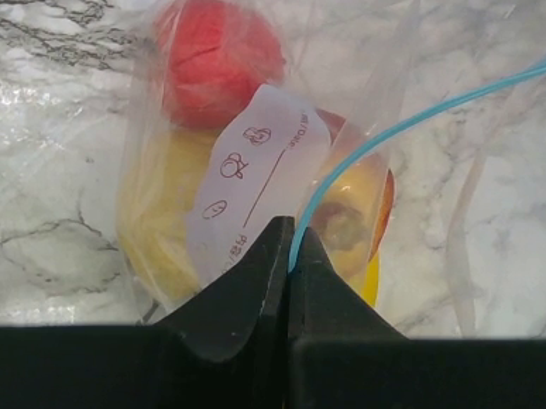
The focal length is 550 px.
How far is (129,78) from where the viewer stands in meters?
0.302

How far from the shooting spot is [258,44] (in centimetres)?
29.6

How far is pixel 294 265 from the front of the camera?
4.37 inches

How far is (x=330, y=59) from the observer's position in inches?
13.02

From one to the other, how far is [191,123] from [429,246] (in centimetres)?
18.2

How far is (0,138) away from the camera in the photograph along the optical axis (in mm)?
292

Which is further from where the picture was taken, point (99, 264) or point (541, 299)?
point (541, 299)

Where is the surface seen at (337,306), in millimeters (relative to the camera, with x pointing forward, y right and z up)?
(89, 11, -16)

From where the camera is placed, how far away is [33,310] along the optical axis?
0.309m

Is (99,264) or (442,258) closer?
(99,264)

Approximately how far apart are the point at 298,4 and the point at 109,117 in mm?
127

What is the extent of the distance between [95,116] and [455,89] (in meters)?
0.223

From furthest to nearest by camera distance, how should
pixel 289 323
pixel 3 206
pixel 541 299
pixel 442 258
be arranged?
pixel 541 299
pixel 442 258
pixel 3 206
pixel 289 323

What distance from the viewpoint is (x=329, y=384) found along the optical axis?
1.23 inches

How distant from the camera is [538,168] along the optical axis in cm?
37.4

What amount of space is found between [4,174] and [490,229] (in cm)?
30.0

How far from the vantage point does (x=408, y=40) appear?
0.341m

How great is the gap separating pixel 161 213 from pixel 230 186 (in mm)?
104

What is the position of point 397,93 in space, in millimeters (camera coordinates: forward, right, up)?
(343, 79, 70)

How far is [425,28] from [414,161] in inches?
3.37

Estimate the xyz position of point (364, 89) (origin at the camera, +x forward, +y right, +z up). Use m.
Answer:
(0.338, 0.057, 0.072)

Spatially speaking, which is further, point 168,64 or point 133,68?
point 133,68

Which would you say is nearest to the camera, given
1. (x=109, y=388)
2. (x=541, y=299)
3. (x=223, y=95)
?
(x=109, y=388)
